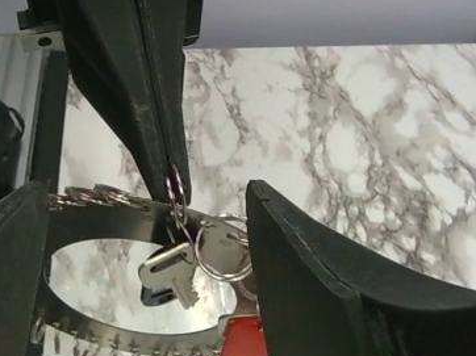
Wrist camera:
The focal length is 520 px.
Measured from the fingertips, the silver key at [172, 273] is 56 mm away.
